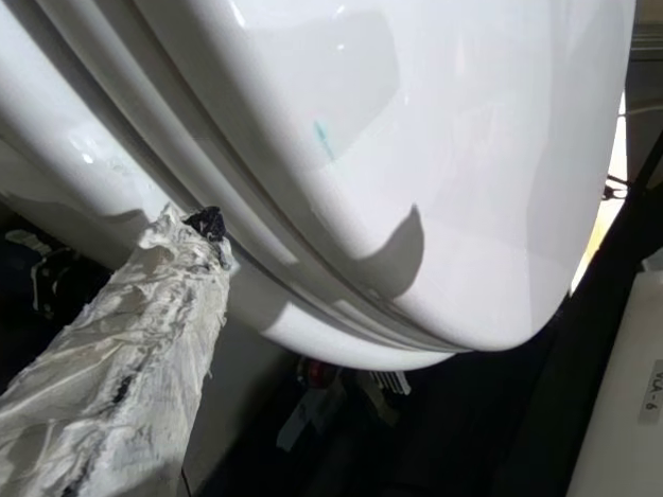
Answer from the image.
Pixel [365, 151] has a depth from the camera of 14.5 centimetres.
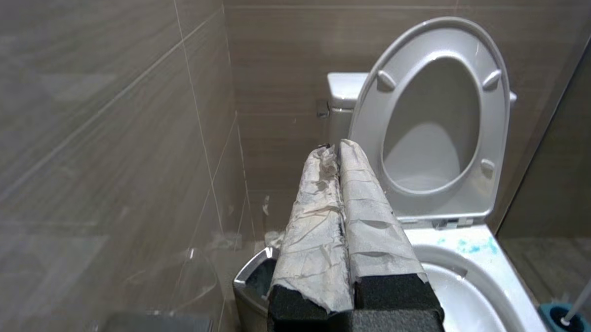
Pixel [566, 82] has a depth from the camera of 92.6 centimetres.
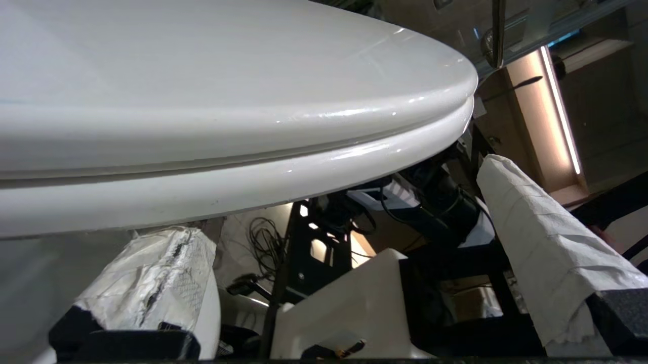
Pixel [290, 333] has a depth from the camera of 43.6 centimetres.
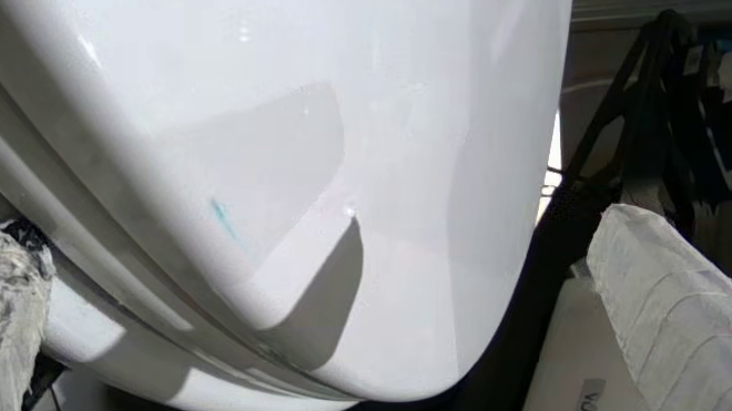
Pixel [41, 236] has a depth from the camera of 11.4 centimetres.
